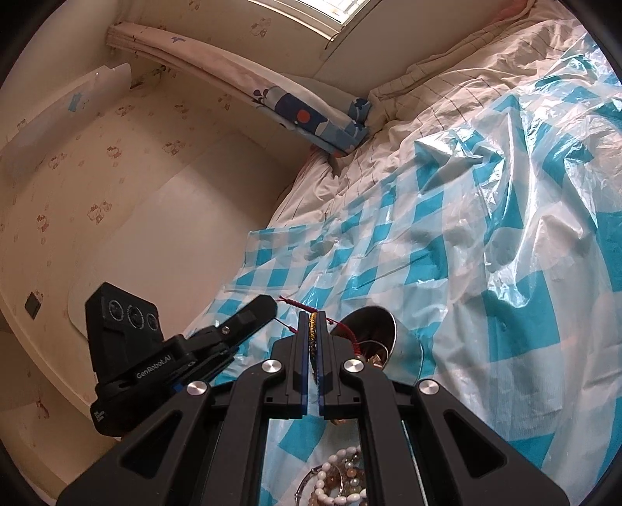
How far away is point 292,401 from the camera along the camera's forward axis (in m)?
0.067

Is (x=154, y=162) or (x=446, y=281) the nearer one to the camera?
(x=446, y=281)

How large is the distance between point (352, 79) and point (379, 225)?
78.3cm

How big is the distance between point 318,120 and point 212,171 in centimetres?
60.3

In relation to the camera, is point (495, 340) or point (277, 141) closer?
point (495, 340)

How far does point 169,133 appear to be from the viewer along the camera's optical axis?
3.344 ft

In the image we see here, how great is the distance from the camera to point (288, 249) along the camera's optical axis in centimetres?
70.0

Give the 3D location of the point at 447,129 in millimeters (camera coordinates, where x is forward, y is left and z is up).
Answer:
(372, -271, 266)

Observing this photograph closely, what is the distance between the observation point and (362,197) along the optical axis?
0.578m

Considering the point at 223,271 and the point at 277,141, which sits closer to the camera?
the point at 223,271

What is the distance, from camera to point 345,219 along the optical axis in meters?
0.584

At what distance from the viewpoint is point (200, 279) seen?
3.021 feet

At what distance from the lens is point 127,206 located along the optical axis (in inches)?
32.23

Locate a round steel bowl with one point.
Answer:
[375,315]

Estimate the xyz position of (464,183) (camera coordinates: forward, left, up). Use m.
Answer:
(0.271, -0.210, 0.107)

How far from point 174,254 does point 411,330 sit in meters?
0.963

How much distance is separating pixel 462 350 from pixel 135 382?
222mm

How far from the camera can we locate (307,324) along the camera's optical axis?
0.115 metres
